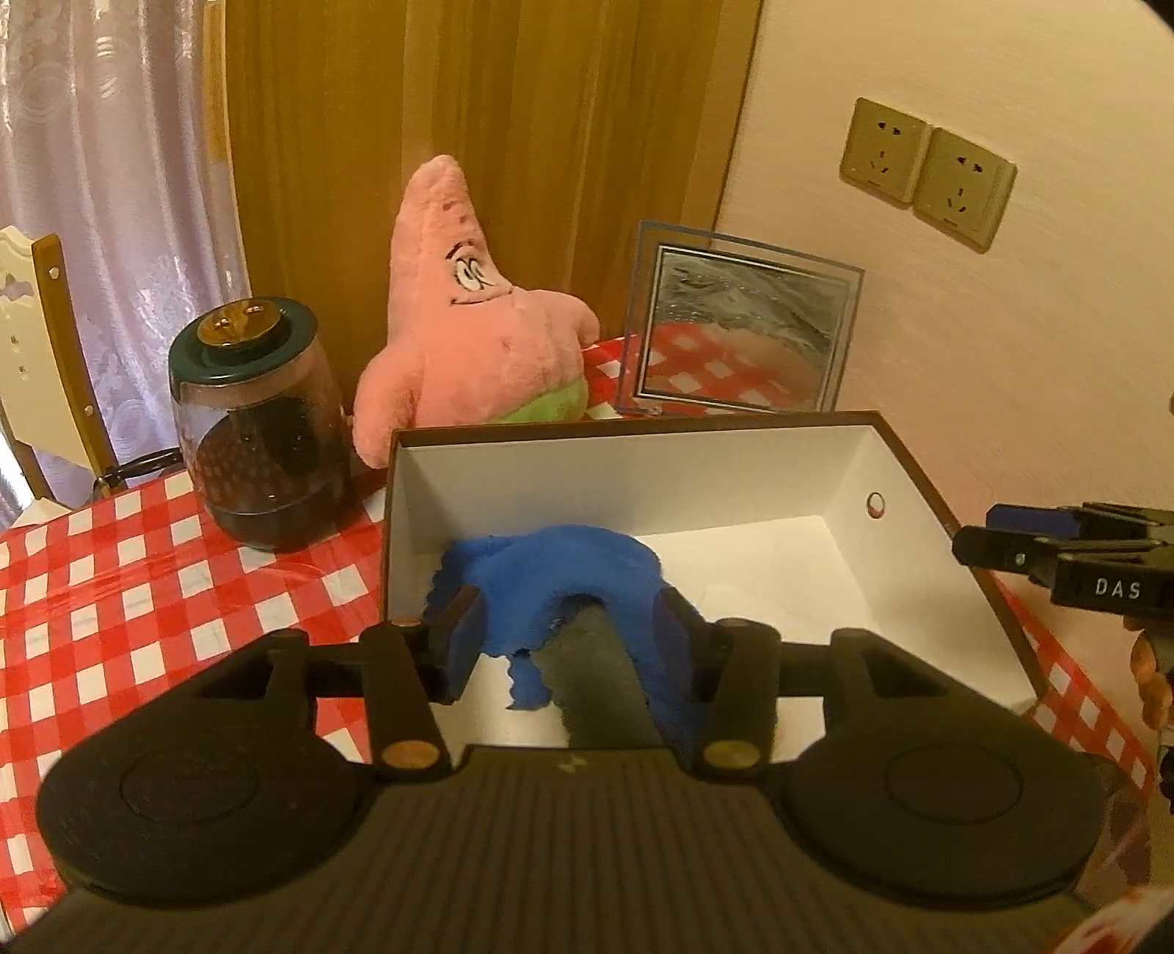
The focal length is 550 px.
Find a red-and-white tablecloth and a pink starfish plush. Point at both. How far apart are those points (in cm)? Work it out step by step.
Red-and-white tablecloth: at (148, 572), depth ≈ 32.8 cm
Pink starfish plush: at (469, 331), depth ≈ 36.0 cm
Difference across the image ≈ 31.4 cm
Depth difference = 36.0 - 32.8 = 3.2 cm
Distance = √(difference across the image² + depth difference²) = √(31.4² + 3.2²) = 31.6 cm
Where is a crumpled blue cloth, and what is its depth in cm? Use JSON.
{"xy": [557, 572], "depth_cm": 30.6}
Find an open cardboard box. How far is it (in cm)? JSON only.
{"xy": [632, 433], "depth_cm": 33.7}
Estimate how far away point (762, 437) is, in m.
0.36
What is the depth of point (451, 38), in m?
0.31
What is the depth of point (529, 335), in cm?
37.4
